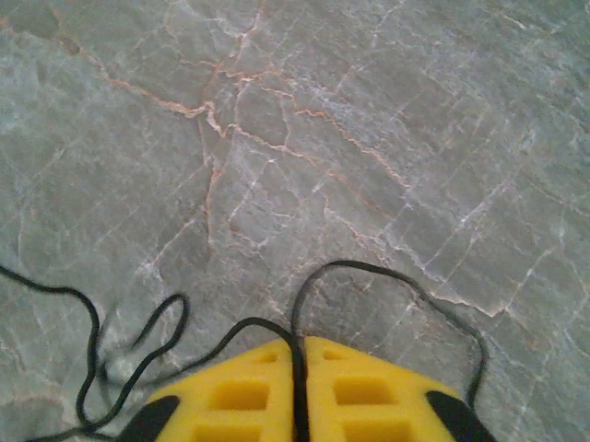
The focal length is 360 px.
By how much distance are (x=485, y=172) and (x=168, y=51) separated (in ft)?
0.364

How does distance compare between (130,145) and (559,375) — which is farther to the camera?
(130,145)

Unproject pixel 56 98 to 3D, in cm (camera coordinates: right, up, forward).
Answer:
(-8.3, 4.1, 12.3)

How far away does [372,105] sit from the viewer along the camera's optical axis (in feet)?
0.370

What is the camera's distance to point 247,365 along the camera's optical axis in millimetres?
75

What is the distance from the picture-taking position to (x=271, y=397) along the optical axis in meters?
0.064

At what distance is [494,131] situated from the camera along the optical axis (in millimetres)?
108

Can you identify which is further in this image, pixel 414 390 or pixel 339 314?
pixel 339 314

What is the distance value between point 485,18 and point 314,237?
0.092 m

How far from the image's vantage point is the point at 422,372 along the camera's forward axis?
3.65 inches

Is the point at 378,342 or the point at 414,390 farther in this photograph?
the point at 378,342

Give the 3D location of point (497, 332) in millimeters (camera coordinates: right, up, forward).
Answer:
(52, -30, 94)

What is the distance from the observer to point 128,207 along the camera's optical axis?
0.110 meters

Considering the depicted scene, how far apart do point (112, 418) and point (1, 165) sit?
8.9cm

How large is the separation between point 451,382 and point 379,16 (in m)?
0.115

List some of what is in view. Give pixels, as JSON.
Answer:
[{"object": "black cable", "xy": [354, 262]}]

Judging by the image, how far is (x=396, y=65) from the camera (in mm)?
116

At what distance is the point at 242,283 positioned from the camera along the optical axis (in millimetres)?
102
